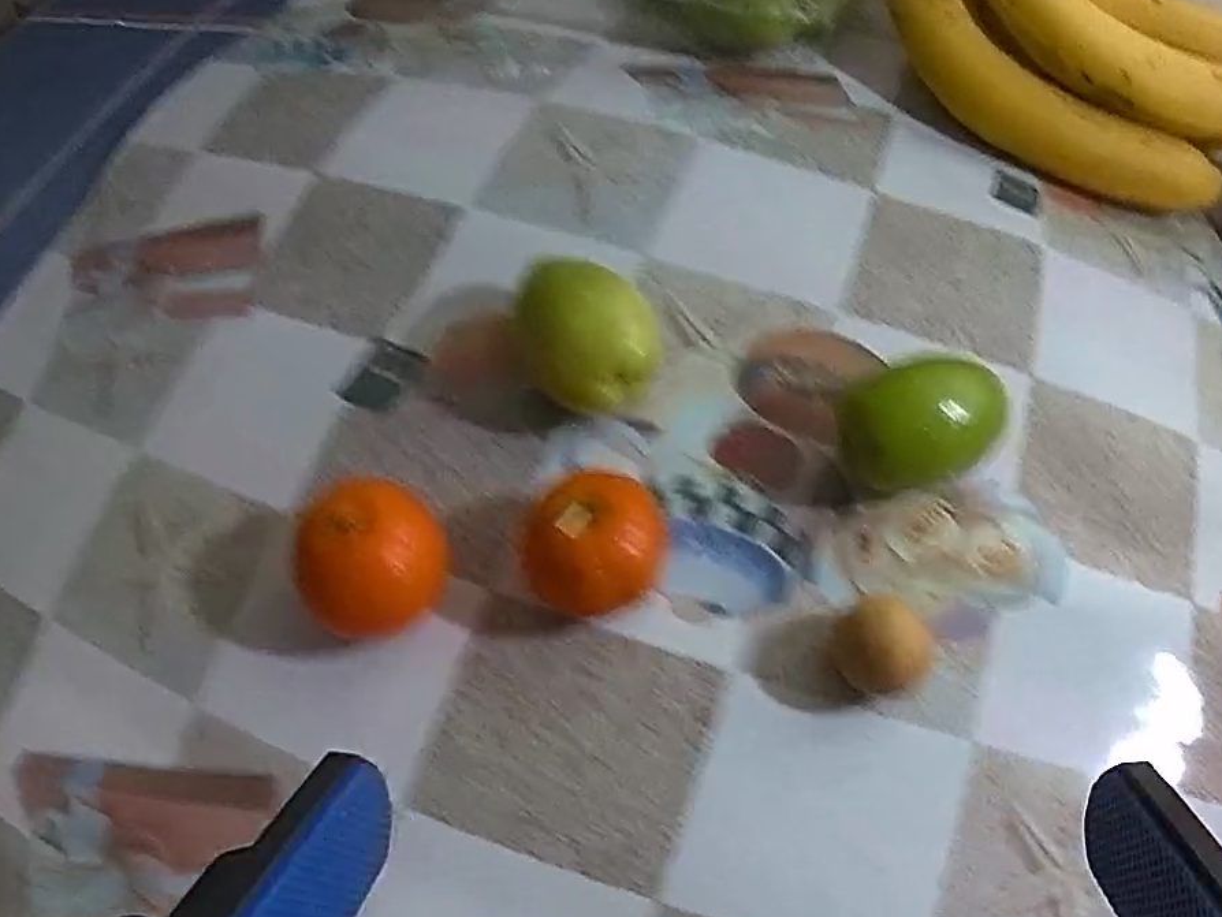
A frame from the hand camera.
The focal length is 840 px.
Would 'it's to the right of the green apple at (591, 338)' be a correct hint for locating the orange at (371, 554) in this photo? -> no
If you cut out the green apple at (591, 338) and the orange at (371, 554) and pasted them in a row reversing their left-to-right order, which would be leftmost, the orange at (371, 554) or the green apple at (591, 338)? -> the green apple
